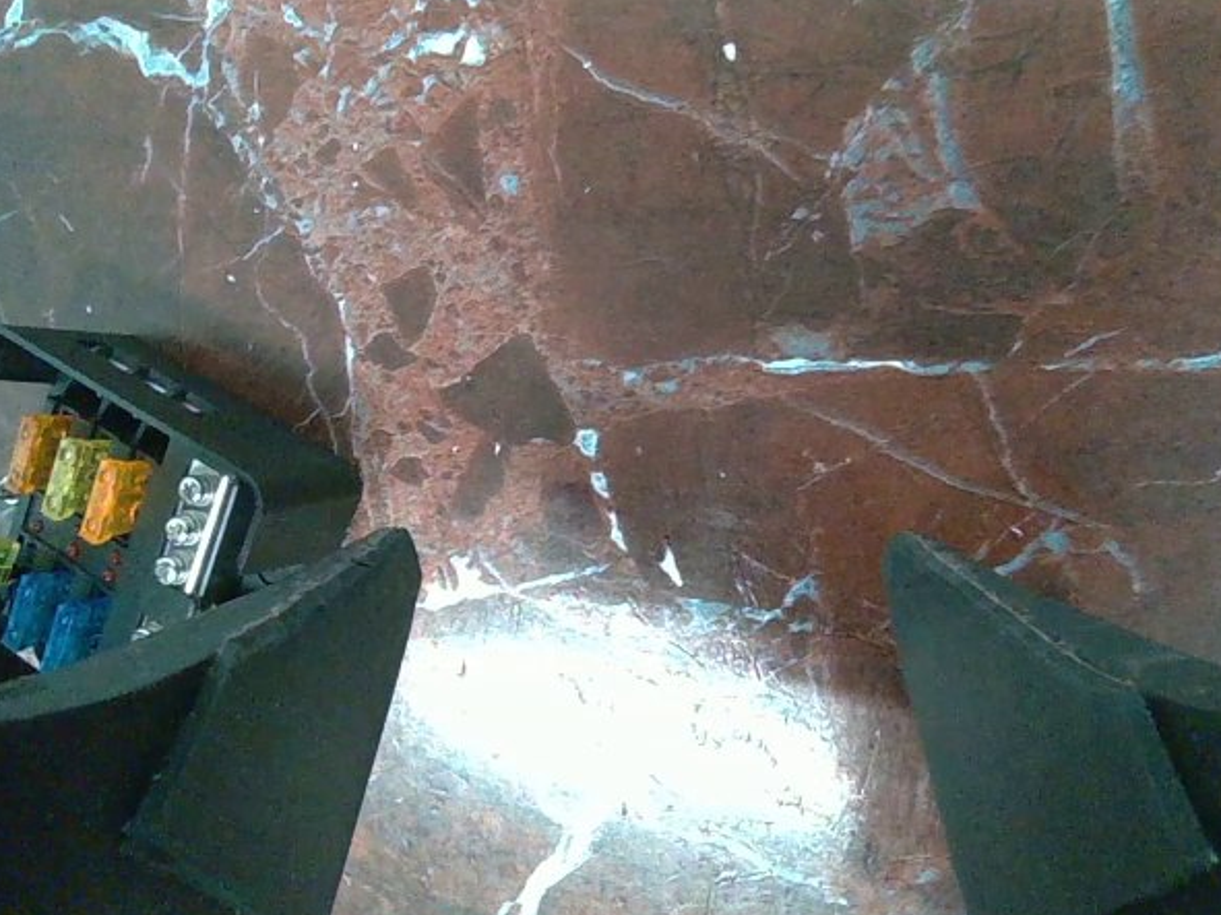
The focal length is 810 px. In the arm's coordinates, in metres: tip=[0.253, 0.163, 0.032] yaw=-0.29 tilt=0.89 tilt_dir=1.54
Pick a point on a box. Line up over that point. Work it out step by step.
Box: at (112, 505)
Where the gripper would land: (660, 531)
Error right in the picture ~ -0.117 m
Error up in the picture ~ 0.006 m
Picture right, in the arm's axes = (cos(yaw), sin(yaw)) = (cos(-0.29), sin(-0.29)) = (0.958, -0.286)
Picture up, in the arm's axes = (-sin(yaw), cos(yaw)) = (0.286, 0.958)
Move = error right * picture right + error up * picture up = -0.117 * (0.958, -0.286) + 0.006 * (0.286, 0.958) = (-0.110, 0.039) m
New position = tip + move = (0.253, 0.163) + (-0.110, 0.039) = (0.143, 0.202) m
Length of the move = sqrt((-0.110)**2 + 0.039**2) = 0.117 m
Lined up already (within 0.02 m)? 0.117 >= 0.02, so no
